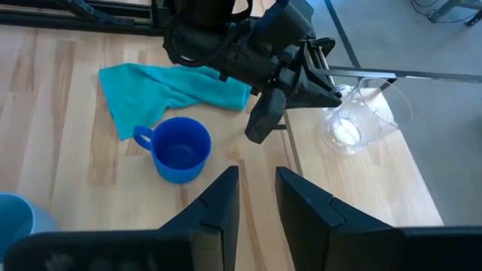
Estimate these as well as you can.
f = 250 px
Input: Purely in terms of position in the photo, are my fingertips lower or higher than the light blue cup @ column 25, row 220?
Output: higher
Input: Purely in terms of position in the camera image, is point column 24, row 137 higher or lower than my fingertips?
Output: higher
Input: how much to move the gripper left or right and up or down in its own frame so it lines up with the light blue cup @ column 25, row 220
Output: 296 mm to the left / 167 mm down
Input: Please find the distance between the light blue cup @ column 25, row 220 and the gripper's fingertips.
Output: 379 mm
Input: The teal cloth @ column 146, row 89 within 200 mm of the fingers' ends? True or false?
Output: false
